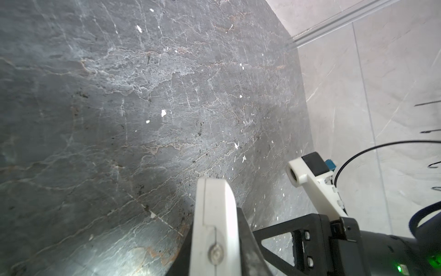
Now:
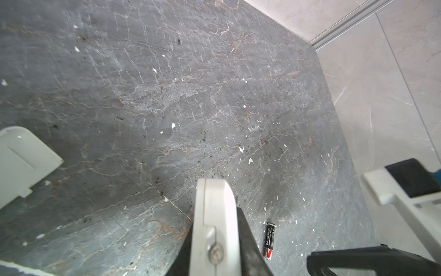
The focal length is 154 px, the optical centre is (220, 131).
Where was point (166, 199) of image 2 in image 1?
[153, 215]
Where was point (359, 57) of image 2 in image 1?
[333, 62]
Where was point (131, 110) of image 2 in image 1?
[101, 84]
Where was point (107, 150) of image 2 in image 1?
[57, 147]
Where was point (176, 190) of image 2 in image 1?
[166, 200]
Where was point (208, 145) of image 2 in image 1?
[204, 141]
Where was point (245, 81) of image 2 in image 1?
[242, 67]
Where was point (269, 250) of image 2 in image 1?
hidden
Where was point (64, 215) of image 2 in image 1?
out of view
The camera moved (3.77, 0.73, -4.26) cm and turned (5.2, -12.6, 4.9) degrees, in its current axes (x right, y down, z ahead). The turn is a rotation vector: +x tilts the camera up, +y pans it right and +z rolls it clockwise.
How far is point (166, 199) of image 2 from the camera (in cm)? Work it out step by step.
Match in image 1: (153, 215)
Lens distortion: small, but non-square pixels can throw off triangulation
Estimated depth: about 16.5 cm
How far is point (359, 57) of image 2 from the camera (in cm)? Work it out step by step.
Match in image 1: (333, 62)
Lens distortion: small, but non-square pixels can throw off triangulation
Estimated depth: about 56.3 cm
